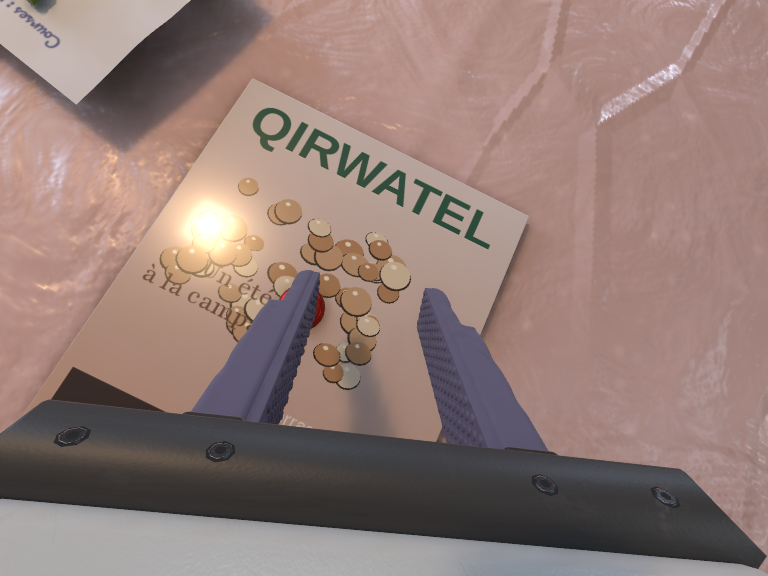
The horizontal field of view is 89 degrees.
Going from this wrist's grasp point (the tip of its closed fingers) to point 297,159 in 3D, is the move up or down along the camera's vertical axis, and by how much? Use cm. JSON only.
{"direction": "up", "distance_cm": 10.1}

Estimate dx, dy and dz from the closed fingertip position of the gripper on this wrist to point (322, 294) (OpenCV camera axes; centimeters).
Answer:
(-3.4, -0.2, 5.8)

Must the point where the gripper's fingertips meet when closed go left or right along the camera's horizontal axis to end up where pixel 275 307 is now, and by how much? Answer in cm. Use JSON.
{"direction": "left", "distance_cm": 3.4}

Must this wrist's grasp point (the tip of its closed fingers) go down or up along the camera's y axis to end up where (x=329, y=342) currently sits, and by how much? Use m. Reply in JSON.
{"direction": "down", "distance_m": 0.030}

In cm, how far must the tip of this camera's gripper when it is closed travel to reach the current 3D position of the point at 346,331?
6.2

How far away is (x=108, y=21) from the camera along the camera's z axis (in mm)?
253

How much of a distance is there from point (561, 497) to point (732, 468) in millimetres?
321

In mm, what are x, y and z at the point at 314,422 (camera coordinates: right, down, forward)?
(-44, 86, 248)

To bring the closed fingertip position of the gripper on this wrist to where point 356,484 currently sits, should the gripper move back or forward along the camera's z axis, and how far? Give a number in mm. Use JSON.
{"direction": "back", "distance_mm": 143}

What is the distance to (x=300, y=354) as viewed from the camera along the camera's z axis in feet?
0.510

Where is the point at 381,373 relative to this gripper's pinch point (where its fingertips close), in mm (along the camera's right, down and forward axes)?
(6, 50, 51)

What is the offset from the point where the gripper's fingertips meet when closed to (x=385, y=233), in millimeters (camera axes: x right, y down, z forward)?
(9, -46, 72)

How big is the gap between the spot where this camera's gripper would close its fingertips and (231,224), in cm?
12.6

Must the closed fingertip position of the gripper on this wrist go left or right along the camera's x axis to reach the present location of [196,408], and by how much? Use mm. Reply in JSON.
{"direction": "left", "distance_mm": 36}

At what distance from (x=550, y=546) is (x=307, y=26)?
1.227 feet

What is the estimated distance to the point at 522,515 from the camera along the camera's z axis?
0.212 feet

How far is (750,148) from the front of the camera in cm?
34.6

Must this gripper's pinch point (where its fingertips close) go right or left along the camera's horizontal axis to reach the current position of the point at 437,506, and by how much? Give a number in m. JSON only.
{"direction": "right", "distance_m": 0.016}

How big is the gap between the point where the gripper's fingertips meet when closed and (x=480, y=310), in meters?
0.103
